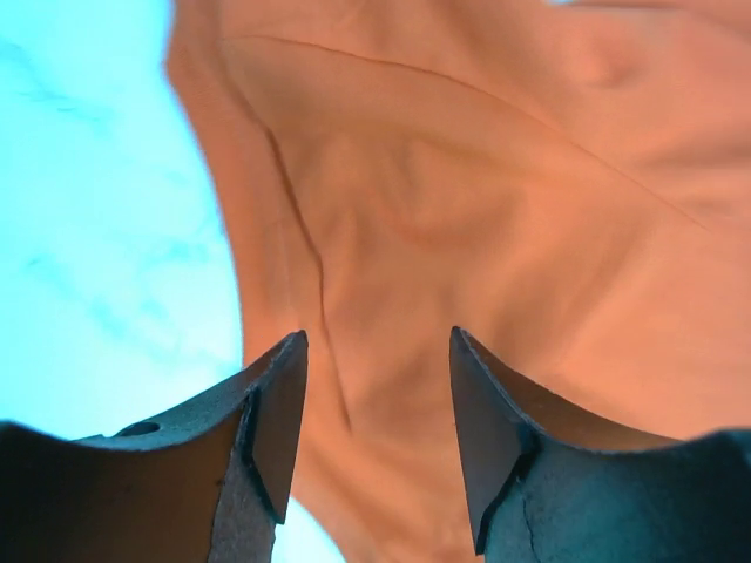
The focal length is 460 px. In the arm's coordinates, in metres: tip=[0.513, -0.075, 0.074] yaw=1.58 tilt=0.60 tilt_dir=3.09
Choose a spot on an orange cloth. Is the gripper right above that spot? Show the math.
Orange cloth: at (514, 170)
Where the gripper would land: (373, 287)
Offset right in the image ~ 0.059 m
Offset up in the image ~ 0.050 m
Image right, in the arm's axes = (cos(yaw), sin(yaw)) = (cos(1.58), sin(1.58)) = (-0.009, 1.000)
Image up, in the arm's axes = (-sin(yaw), cos(yaw)) = (-1.000, -0.009)
Move = offset right * image right + offset up * image up = 0.059 * (-0.009, 1.000) + 0.050 * (-1.000, -0.009) = (-0.051, 0.059) m
Target = tip + move = (0.513, -0.075) + (-0.051, 0.059) = (0.462, -0.016) m
Length of the move = sqrt((-0.051)**2 + 0.059**2) = 0.078 m
Lined up (within 0.02 m)? 0.078 >= 0.02, so no
